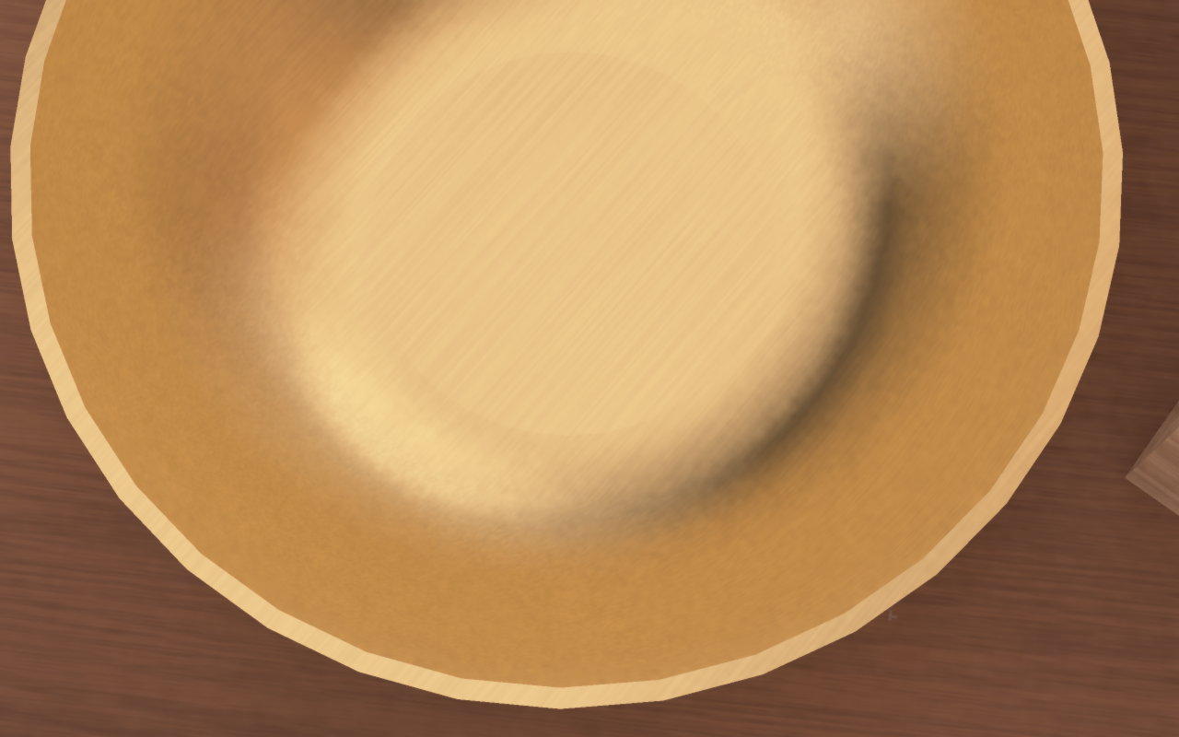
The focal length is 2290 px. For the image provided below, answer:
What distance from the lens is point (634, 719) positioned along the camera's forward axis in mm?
375

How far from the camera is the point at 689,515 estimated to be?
374 millimetres

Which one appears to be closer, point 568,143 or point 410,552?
point 410,552

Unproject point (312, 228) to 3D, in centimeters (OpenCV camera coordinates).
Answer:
(-4.7, -2.4, 39.1)

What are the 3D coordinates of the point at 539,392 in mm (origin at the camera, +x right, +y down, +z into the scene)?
(-8, 4, 385)

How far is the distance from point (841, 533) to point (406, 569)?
0.07 m

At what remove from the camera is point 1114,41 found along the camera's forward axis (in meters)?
0.41

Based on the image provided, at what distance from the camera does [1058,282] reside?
35.4 cm

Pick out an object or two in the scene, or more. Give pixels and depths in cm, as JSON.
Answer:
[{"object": "bowl", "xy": [566, 310], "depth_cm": 38.9}]

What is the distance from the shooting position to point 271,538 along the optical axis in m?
0.35

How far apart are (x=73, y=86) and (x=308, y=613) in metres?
0.09

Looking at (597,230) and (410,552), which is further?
(597,230)

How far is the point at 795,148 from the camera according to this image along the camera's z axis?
395 millimetres

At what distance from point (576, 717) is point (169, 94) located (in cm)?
12.2

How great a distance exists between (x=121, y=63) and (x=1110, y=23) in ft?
0.56

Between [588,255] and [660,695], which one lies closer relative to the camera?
[660,695]

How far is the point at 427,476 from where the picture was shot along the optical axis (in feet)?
1.24

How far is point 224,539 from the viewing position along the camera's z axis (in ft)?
1.13
